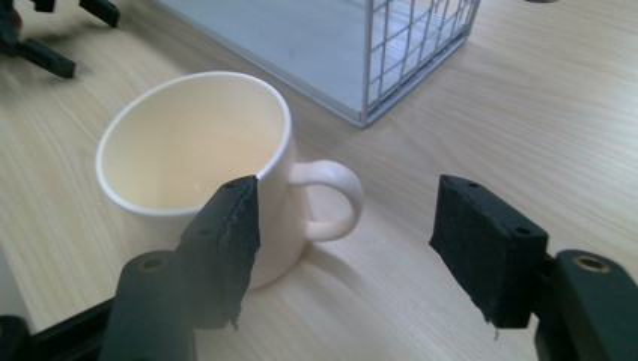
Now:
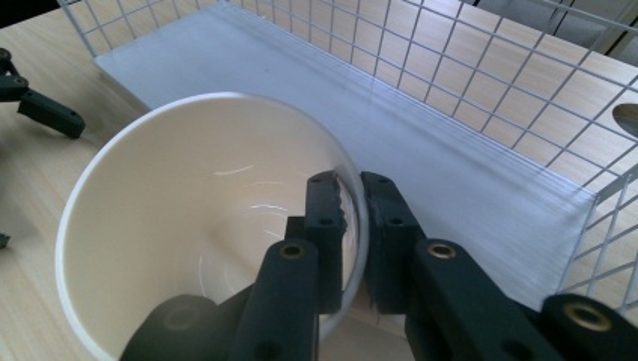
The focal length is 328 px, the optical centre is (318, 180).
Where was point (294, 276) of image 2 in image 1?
on the gripper
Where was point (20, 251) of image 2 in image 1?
[82, 79]
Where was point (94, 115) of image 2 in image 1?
[126, 15]
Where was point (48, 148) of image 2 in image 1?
[98, 33]
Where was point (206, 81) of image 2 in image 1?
out of view
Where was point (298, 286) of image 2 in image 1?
on the gripper
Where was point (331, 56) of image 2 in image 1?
out of view
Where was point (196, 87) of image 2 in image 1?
out of view
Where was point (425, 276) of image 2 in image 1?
on the gripper
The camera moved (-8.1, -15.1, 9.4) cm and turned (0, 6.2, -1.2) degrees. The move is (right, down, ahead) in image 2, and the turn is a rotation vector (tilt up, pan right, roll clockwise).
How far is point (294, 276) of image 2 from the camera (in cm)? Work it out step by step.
In image 1: it moves with the camera, so can't triangulate
Estimated depth: about 6.2 cm
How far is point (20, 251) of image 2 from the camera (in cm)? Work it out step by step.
In image 1: (82, 79)
Lens distortion: small
Without the rotation = (82, 79) rotated by (0, -6.2, 1.2) degrees = (26, 64)
Shift in y = 64 - 251 = -187 px
Pixels from centre = 64 - 180 = -116 px
Depth = (focal length * move down - pixels from centre * move ahead) / shift = (328 * (-15.1) - (-116) * 9.4) / (-187) = (-4952.8 - (-1090.4)) / (-187) = -3862.4 / (-187) = 20.7 cm
